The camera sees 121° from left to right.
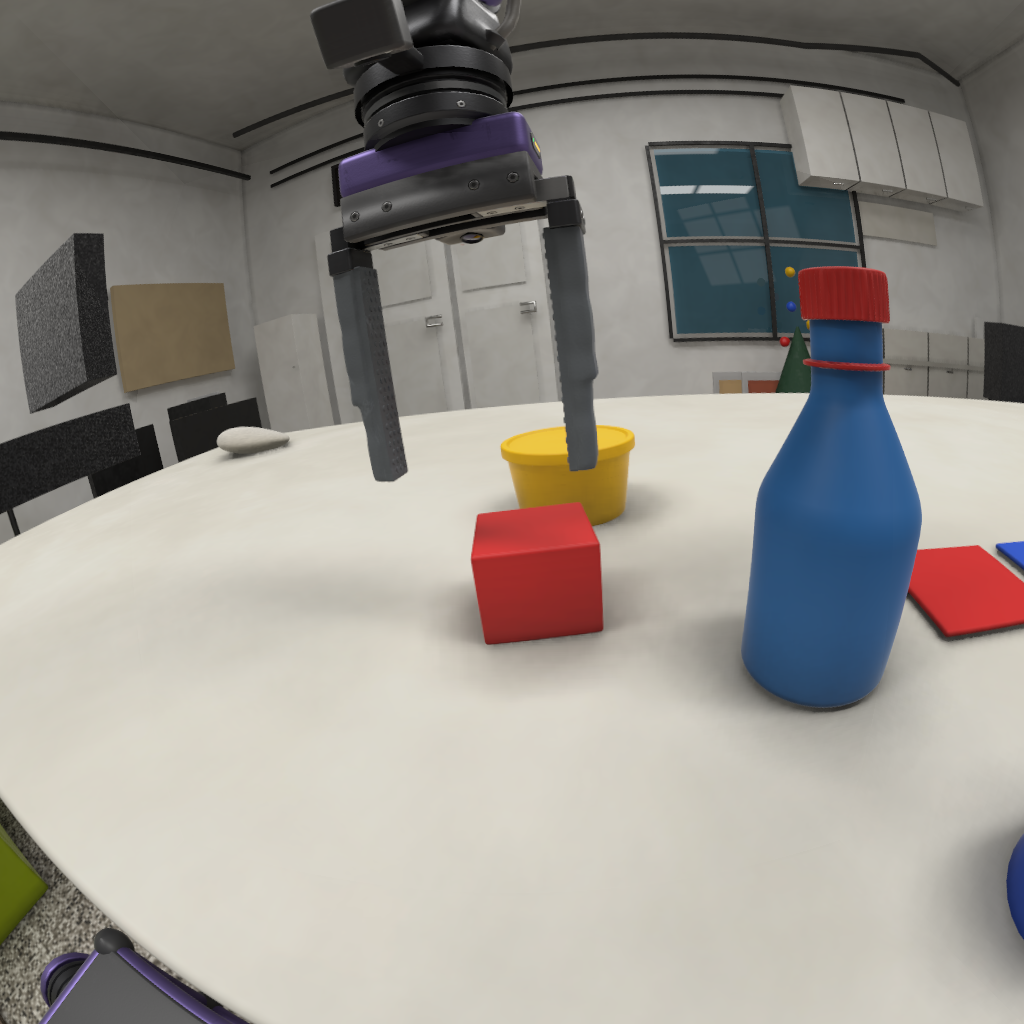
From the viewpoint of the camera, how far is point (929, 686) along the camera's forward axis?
0.145m

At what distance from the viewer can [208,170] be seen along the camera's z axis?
11.433 feet

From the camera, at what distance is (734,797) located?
0.130 metres

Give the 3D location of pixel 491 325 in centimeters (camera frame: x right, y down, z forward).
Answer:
(-19.5, -177.1, 437.8)

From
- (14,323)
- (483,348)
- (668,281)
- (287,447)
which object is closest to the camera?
(287,447)

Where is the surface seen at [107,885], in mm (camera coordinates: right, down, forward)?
(-146, 135, 93)

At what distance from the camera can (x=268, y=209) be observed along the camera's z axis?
4.446 m

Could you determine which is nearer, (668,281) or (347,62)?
(347,62)

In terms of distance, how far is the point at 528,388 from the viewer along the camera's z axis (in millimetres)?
4522

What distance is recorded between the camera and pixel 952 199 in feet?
8.316

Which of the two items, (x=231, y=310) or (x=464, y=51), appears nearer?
(x=464, y=51)

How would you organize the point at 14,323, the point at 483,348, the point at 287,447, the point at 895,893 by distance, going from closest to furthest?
the point at 895,893 < the point at 287,447 < the point at 14,323 < the point at 483,348

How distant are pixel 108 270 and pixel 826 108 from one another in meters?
6.625

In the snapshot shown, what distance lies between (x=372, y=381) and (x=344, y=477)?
0.457 metres

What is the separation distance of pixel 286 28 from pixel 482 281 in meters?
3.122

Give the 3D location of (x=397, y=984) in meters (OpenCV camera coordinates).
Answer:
(-0.030, 0.124, 0.082)

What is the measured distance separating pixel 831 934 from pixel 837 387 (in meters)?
0.169

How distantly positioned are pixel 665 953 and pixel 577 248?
0.754ft

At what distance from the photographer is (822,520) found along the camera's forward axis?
137 millimetres

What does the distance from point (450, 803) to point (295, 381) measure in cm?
512.5

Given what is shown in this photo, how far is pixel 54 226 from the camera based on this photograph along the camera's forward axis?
2.237 meters

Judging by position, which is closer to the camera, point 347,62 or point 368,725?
point 347,62

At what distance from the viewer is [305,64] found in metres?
2.875
